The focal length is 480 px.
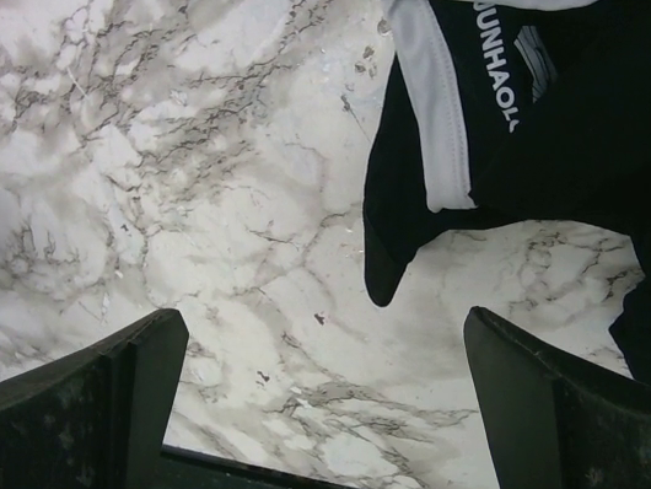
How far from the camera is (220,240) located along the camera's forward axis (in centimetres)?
28.8

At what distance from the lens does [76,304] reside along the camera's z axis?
1.347 feet

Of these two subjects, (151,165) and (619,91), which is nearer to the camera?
(619,91)

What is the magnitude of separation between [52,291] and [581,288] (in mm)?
413

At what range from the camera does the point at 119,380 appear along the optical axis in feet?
0.349

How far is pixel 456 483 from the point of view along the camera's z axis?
27.8 centimetres

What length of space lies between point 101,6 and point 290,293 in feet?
0.596

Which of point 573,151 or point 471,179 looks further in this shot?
point 471,179

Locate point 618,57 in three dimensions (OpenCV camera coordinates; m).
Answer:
(0.082, -0.052, 0.131)

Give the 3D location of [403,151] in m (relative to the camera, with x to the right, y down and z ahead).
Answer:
(0.031, -0.036, 0.190)

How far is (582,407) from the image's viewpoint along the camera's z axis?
73mm

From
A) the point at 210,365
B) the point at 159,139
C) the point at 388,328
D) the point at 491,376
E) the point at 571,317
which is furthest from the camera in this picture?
the point at 210,365

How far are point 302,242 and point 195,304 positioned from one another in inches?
4.36

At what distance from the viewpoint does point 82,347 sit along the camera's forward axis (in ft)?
1.446

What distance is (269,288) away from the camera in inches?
11.19

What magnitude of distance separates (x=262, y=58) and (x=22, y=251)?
31.5cm

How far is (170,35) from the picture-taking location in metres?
0.242

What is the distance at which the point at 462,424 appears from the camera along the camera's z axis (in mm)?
256

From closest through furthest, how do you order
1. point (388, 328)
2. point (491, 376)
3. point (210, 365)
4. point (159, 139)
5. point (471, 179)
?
point (491, 376) → point (471, 179) → point (388, 328) → point (159, 139) → point (210, 365)

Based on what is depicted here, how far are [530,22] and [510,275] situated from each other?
0.102 meters

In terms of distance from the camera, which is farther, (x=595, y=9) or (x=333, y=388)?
(x=333, y=388)

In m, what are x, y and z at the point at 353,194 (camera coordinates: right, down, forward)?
(0.013, -0.023, 0.228)

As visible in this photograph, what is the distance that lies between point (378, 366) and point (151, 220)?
0.557 ft
